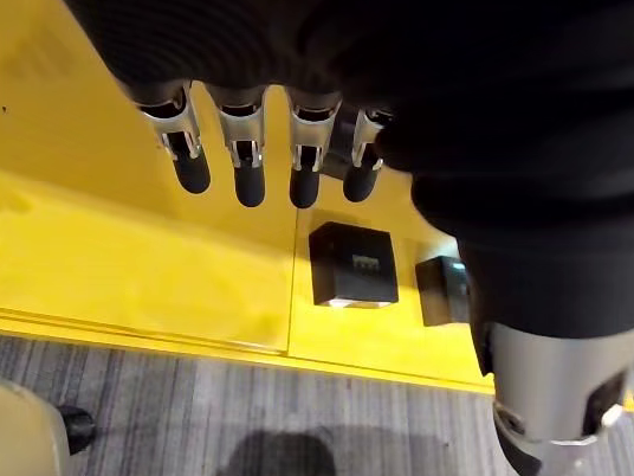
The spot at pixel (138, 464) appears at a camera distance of 48.5 cm.
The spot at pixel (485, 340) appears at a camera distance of 10.5 cm.
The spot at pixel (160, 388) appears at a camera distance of 52.5 cm.
